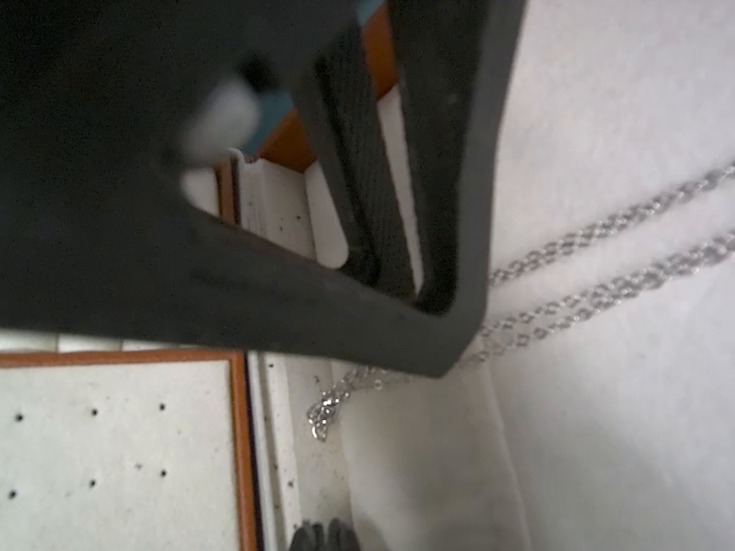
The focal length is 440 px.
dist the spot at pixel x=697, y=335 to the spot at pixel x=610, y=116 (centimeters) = 4.5
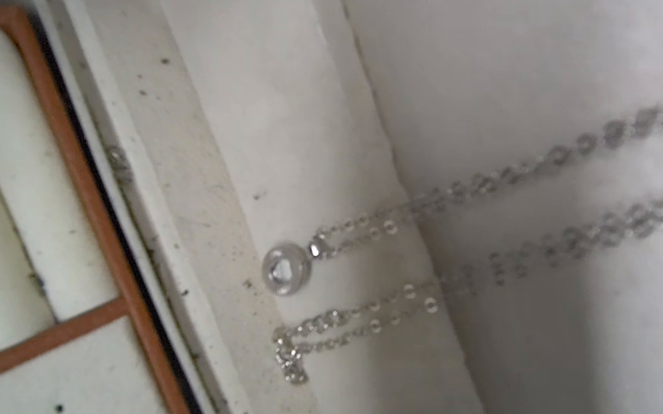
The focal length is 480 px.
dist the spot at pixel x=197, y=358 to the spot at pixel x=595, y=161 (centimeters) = 9.2
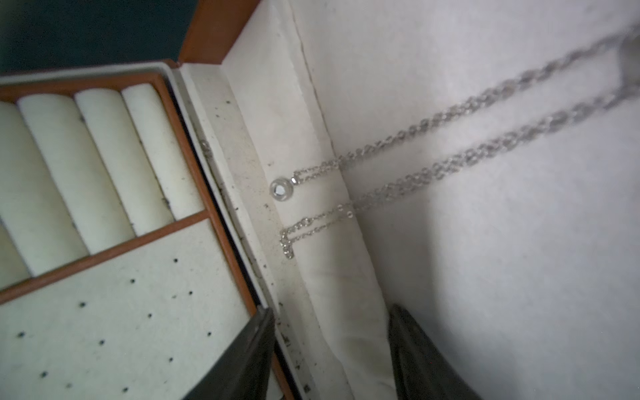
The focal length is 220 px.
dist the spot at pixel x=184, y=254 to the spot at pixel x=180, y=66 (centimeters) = 8.0
